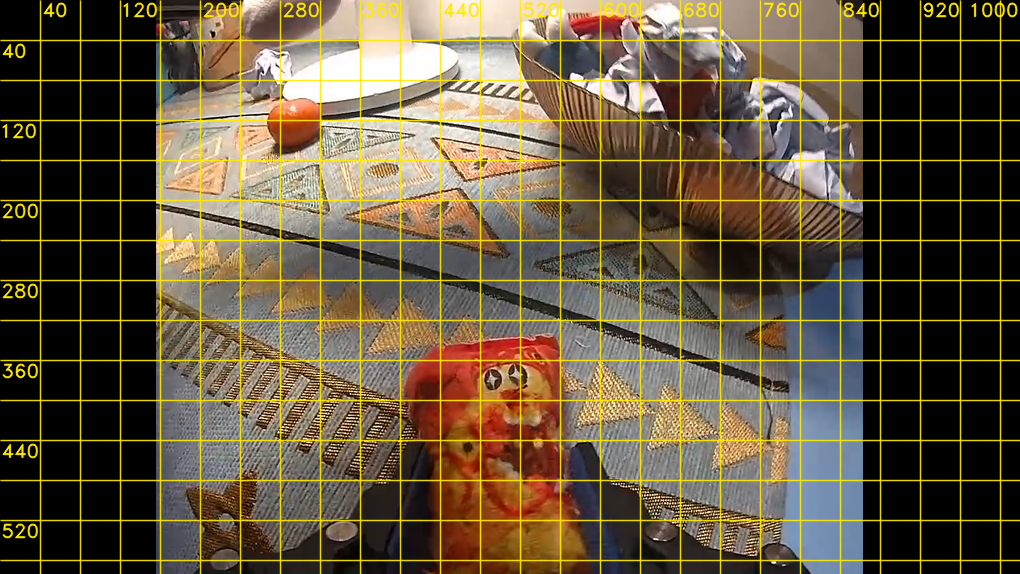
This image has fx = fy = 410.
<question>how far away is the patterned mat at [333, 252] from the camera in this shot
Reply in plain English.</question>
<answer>The depth of the patterned mat at [333, 252] is 17.9 cm.</answer>
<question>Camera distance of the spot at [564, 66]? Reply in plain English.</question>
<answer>Relative to the camera, the spot at [564, 66] sits at a depth of 20.1 cm.</answer>
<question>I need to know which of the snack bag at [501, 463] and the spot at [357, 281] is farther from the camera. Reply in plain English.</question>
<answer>In terms of distance to the camera, between the snack bag at [501, 463] and the spot at [357, 281] the larger belongs to the spot at [357, 281].</answer>
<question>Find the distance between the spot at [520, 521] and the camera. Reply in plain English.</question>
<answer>The depth of the spot at [520, 521] is 8.8 cm.</answer>
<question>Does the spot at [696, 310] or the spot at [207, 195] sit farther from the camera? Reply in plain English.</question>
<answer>Depth comparison of the spot at [696, 310] and the spot at [207, 195]: the farther is the spot at [207, 195].</answer>
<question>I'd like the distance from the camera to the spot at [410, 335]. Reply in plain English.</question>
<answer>The distance between the lens and the spot at [410, 335] is 15.0 cm.</answer>
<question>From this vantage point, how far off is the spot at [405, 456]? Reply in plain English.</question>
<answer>The distance between the lens and the spot at [405, 456] is 10.0 cm.</answer>
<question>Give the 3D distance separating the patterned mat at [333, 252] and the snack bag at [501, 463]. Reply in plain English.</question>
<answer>As the crow flies, the patterned mat at [333, 252] to the snack bag at [501, 463] is 13.1 cm.</answer>
